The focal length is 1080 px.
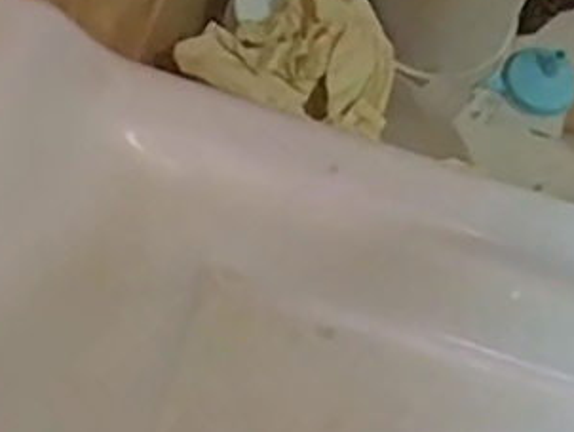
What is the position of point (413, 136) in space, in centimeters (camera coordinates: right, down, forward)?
(8.2, -5.2, 71.0)

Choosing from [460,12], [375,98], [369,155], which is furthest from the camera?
[460,12]

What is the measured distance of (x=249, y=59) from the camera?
2.239 feet

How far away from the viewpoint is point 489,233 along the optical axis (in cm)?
37.3

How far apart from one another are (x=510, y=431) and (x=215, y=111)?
15.1 centimetres

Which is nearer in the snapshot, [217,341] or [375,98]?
[217,341]

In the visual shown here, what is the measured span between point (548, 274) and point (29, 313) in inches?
6.96

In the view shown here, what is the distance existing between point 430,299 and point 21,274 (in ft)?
0.462

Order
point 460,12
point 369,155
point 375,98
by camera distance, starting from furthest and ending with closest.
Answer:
point 460,12 → point 375,98 → point 369,155

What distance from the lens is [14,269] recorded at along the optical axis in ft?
1.188

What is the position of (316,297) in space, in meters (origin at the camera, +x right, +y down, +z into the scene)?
(0.010, 0.029, 0.385)

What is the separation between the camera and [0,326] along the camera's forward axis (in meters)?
0.360

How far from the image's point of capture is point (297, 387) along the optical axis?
1.270 ft

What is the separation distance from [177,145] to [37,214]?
0.054m

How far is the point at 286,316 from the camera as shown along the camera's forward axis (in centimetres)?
38.6

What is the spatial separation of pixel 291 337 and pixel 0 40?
0.472ft

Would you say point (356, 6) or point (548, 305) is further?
point (356, 6)

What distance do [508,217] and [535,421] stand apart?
7.2 cm

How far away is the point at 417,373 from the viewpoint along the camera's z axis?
0.387 m

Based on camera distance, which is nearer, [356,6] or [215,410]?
[215,410]

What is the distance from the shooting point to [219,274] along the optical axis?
1.257 ft

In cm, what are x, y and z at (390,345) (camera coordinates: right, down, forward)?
(3.6, 4.5, 38.6)

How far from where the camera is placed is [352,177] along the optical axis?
1.221 feet
